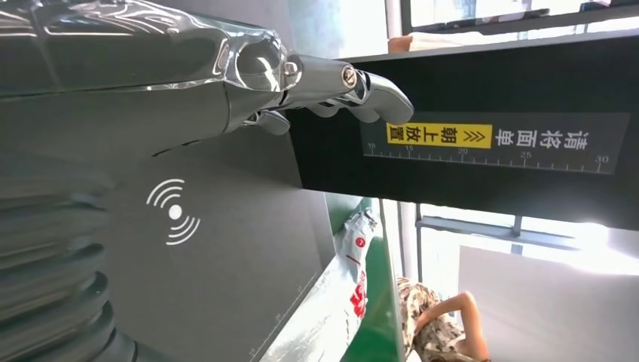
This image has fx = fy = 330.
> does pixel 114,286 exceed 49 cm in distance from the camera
No
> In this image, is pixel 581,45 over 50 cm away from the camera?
No
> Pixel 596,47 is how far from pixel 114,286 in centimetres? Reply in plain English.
33.1 cm
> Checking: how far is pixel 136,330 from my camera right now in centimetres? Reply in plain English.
22.0 cm from the camera.
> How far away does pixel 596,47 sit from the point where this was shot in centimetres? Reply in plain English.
Depth: 19.3 cm.
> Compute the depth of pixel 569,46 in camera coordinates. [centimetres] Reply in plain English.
Roughly 19.9 cm.
